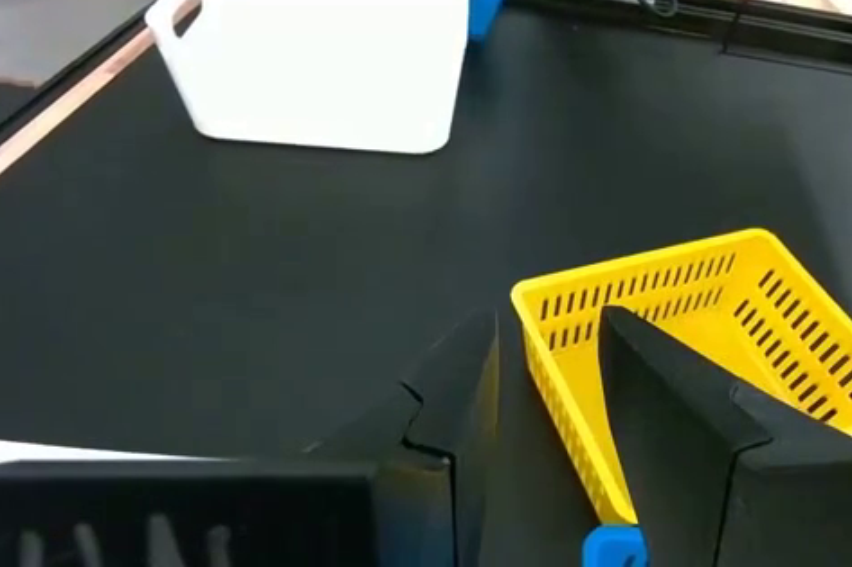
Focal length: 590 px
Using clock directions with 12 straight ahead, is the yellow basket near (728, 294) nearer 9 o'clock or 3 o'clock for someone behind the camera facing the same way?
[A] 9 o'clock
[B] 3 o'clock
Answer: B
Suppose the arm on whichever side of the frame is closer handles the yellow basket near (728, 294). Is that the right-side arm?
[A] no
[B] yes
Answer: B
